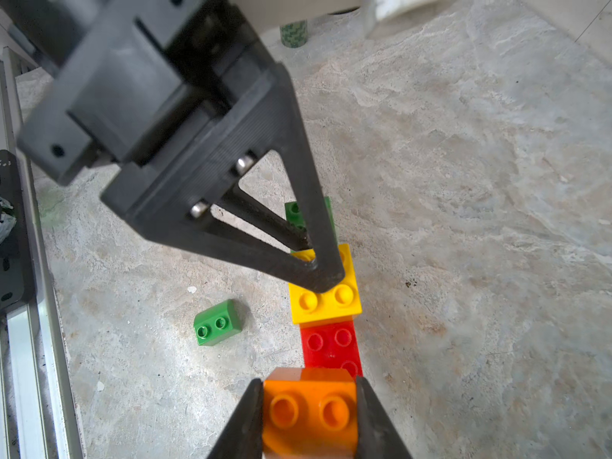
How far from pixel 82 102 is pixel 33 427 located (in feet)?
1.003

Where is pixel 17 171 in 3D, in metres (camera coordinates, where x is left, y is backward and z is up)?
(0.360, -0.322, 0.067)

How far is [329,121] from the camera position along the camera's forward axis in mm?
342

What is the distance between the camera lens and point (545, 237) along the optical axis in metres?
0.270

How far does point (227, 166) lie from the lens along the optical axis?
0.082 meters

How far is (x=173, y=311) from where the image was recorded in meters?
0.254

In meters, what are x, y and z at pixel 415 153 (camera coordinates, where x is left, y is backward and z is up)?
(-0.132, -0.317, 0.085)

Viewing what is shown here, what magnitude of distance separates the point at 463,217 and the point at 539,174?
0.351ft

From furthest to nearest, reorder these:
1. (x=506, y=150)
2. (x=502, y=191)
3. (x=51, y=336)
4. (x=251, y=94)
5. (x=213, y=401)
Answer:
1. (x=506, y=150)
2. (x=502, y=191)
3. (x=51, y=336)
4. (x=213, y=401)
5. (x=251, y=94)

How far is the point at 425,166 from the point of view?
309 millimetres

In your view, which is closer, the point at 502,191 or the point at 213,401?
the point at 213,401

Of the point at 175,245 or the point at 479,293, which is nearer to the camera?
the point at 175,245

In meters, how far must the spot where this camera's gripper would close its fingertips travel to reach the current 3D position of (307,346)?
0.049

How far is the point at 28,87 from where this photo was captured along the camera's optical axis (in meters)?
0.382

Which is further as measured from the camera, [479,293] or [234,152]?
[479,293]

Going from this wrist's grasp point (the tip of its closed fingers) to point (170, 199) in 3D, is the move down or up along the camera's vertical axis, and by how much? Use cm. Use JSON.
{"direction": "up", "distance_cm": 6.4}

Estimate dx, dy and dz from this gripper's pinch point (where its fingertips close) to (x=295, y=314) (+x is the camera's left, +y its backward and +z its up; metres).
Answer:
(0.005, -0.026, 0.019)

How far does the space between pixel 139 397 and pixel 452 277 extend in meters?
0.314

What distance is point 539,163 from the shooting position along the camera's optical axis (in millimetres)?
304

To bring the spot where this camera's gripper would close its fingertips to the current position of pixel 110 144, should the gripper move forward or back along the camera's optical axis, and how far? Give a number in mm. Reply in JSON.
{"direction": "back", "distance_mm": 22}

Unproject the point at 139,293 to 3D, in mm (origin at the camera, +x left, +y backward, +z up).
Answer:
(173, -262, -62)

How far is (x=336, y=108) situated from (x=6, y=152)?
0.422m

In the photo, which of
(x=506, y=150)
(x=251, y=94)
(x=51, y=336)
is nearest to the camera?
(x=251, y=94)

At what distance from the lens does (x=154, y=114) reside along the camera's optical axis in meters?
0.069

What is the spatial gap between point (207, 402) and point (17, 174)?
355 millimetres

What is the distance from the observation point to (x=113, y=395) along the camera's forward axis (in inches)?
8.90

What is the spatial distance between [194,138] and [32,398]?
1.026 ft
